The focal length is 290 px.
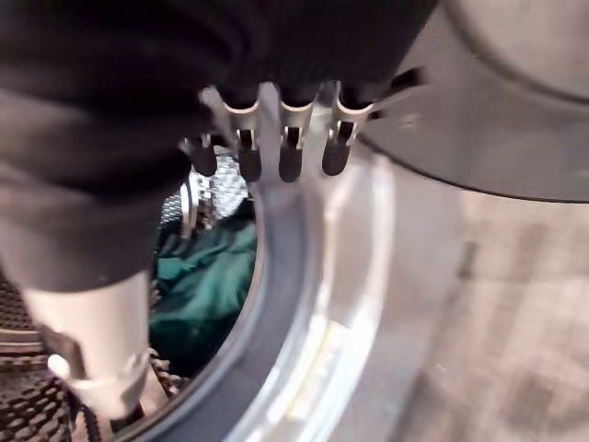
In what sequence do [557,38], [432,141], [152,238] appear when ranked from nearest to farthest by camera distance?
[152,238] → [557,38] → [432,141]

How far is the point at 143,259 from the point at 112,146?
32 mm

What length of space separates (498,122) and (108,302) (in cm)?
20.1

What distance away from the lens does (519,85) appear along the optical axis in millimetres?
147

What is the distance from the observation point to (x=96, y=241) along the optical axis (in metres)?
0.061

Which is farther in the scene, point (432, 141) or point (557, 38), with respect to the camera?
point (432, 141)

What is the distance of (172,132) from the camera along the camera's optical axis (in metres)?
0.057

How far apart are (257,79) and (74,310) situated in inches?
2.86

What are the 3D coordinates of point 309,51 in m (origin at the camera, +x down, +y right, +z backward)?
(-0.041, 0.005, -0.064)

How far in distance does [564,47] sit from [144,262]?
19.9 cm

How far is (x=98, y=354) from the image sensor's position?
0.277 ft

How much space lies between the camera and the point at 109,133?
0.049 m

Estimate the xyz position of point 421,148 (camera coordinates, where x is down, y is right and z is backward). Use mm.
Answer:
(-57, 86, -186)

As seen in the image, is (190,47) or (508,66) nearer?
(190,47)

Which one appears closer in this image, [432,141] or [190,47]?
[190,47]

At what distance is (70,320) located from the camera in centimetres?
7.4

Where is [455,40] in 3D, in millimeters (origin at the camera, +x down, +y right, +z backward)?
(-98, 83, -143)

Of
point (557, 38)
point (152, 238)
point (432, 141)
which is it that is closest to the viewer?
point (152, 238)

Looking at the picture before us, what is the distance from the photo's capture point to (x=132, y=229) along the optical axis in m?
0.064

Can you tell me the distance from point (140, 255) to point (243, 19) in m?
0.056

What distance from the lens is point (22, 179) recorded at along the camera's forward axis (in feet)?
0.166

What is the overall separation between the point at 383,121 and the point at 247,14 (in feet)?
0.490

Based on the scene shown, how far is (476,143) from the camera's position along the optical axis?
17.1 centimetres
